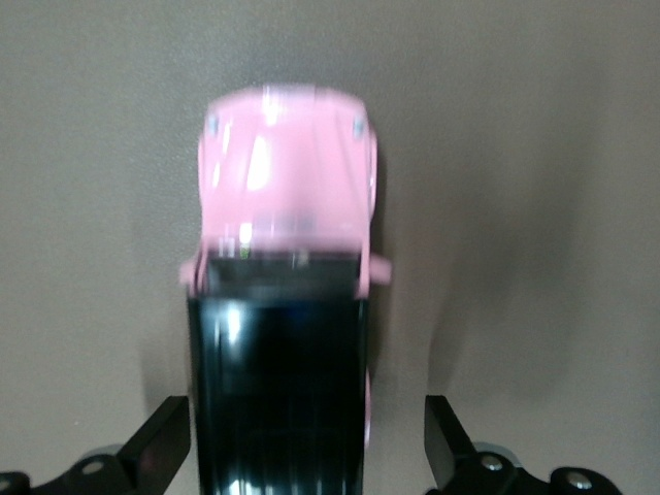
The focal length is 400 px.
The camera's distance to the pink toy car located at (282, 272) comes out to 116 mm.
